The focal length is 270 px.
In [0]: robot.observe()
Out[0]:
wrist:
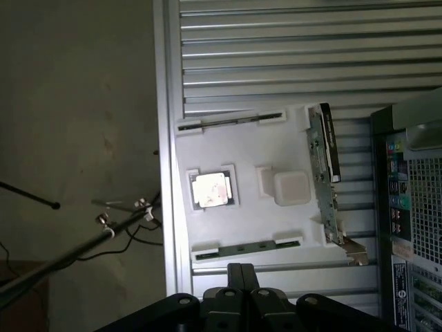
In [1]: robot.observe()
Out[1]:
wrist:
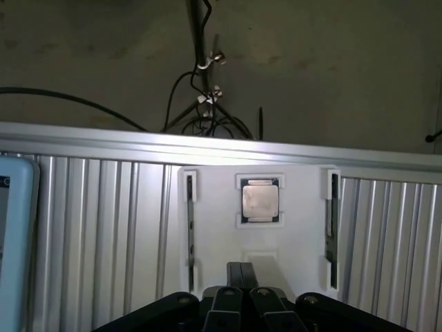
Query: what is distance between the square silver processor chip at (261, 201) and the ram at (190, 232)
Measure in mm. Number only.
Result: 90
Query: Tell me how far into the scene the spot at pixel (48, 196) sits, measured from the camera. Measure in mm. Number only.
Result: 334
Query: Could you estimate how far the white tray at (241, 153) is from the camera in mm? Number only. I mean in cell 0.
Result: 370
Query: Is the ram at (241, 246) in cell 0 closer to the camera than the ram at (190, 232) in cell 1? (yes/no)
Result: no
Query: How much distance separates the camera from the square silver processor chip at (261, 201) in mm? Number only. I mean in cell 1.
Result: 320
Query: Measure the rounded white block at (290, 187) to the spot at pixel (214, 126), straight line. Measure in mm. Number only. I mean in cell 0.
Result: 173
